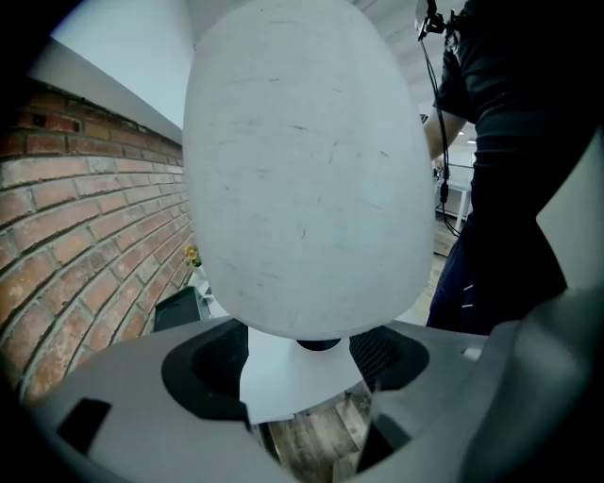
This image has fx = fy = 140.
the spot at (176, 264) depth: 49 centimetres
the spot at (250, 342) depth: 27 centimetres
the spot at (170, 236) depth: 50 centimetres
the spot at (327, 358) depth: 22 centimetres
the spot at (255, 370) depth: 22 centimetres
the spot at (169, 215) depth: 52 centimetres
